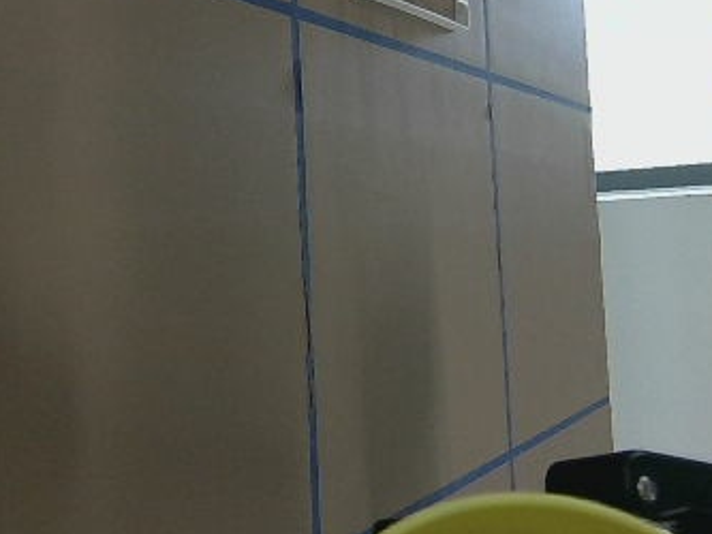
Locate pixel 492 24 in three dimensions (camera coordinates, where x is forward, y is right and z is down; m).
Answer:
(1.092, 0.149, -0.265)

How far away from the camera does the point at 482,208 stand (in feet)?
3.397

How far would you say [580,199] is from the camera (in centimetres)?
135.1

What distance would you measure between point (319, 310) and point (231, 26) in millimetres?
219

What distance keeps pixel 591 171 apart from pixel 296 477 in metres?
0.843

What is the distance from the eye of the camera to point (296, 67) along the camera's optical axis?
2.355 feet

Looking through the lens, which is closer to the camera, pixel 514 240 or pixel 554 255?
pixel 514 240

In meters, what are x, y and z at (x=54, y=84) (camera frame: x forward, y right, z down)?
(0.497, -0.156, -0.094)

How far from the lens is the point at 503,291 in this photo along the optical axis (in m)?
1.081

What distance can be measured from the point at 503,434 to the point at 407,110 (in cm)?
37.0

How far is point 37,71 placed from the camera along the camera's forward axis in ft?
1.594

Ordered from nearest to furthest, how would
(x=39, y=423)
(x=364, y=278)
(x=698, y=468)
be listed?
(x=698, y=468), (x=39, y=423), (x=364, y=278)

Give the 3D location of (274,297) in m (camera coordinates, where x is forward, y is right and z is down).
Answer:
(0.682, -0.056, 0.021)

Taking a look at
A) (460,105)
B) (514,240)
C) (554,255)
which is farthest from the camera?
(554,255)

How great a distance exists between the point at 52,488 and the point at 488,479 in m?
0.602

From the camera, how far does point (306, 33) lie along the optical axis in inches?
28.82

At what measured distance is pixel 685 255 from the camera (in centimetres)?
257.3

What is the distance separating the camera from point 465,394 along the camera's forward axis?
97.4 centimetres

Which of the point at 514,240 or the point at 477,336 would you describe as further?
the point at 514,240

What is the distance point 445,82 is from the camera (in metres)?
0.969

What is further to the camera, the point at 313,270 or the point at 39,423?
the point at 313,270

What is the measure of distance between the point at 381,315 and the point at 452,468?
0.196m

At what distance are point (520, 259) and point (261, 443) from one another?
21.38 inches
